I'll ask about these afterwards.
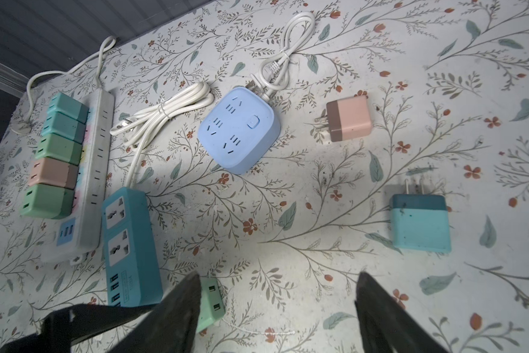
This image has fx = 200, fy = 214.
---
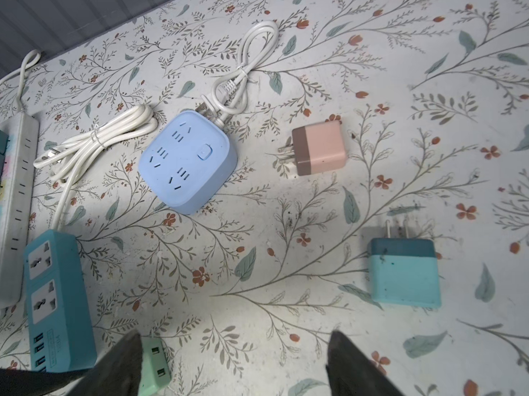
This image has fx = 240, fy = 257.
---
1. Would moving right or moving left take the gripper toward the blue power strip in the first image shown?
Left.
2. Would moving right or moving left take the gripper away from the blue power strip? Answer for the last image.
Right.
